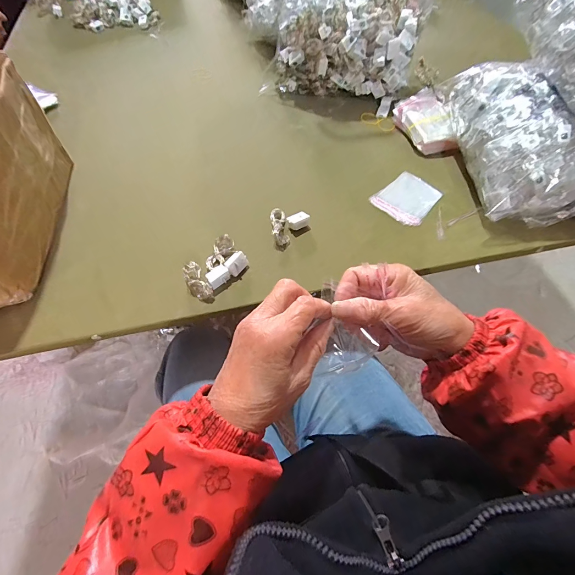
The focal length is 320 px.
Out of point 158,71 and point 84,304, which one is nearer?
point 84,304

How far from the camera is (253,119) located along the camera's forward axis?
56.1 cm

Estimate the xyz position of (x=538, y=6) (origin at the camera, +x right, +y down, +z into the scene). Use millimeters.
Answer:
(349, -390, 438)

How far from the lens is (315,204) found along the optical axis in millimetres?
456

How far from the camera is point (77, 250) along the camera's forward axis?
41.1 cm

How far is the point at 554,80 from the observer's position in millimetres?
416

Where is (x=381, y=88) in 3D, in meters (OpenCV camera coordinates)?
(0.170, -0.362, 0.574)

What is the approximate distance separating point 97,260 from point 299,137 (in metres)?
0.372

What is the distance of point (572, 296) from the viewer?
1.026 meters

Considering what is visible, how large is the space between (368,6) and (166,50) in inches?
17.65

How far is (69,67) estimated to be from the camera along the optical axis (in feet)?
2.206

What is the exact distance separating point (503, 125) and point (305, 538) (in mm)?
515

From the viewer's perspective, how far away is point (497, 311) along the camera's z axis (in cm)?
26.5

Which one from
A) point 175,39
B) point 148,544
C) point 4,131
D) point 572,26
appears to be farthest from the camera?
point 175,39

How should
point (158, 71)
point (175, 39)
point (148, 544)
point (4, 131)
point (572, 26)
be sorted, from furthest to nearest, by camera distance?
point (175, 39), point (158, 71), point (572, 26), point (4, 131), point (148, 544)

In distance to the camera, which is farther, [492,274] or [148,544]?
[492,274]

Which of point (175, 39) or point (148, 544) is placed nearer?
point (148, 544)

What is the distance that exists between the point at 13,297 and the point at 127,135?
0.319m

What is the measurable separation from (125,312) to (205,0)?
977 mm

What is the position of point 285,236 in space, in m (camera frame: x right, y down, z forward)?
(-0.003, -0.067, 0.419)

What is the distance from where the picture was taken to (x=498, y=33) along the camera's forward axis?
793 mm

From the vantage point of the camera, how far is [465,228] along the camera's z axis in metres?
0.441

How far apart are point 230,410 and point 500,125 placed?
49.0 centimetres
